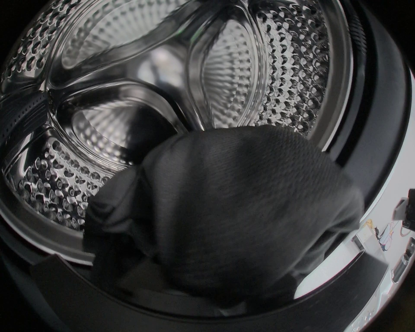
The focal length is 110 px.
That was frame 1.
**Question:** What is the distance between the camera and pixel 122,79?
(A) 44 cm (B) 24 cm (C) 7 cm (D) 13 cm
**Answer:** (D) 13 cm

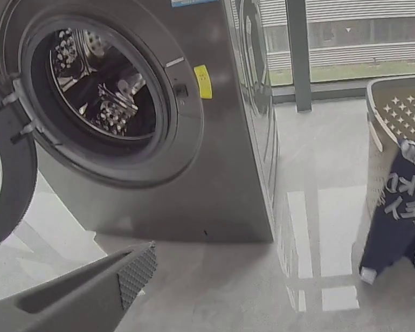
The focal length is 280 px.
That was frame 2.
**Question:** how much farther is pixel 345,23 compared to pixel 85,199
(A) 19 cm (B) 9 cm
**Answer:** (A) 19 cm

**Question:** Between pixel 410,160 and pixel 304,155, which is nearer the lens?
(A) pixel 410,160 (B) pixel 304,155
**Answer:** (A) pixel 410,160

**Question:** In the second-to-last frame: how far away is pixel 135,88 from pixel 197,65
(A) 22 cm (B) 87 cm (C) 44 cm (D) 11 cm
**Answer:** (D) 11 cm

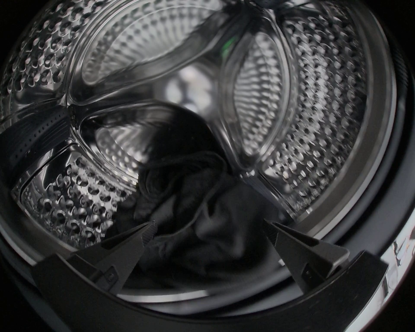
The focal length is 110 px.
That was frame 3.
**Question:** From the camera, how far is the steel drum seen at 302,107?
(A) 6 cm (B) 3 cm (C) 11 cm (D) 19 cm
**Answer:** (D) 19 cm

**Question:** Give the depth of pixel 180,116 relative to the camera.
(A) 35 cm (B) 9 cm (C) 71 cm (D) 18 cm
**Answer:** (D) 18 cm

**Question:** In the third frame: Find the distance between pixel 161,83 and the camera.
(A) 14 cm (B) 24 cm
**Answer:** (A) 14 cm

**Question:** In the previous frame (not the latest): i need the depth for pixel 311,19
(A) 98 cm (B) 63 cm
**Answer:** (A) 98 cm

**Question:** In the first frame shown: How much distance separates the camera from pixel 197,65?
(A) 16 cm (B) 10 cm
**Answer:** (A) 16 cm

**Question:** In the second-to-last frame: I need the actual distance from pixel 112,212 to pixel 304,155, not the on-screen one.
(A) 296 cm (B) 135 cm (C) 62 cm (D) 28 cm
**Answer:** (C) 62 cm

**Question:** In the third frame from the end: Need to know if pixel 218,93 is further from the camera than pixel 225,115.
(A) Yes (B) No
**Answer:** (B) No

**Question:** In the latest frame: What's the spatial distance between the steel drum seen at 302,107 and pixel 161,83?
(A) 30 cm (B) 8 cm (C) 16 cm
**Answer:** (A) 30 cm

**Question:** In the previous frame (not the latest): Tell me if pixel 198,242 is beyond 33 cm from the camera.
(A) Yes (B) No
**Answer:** (A) Yes

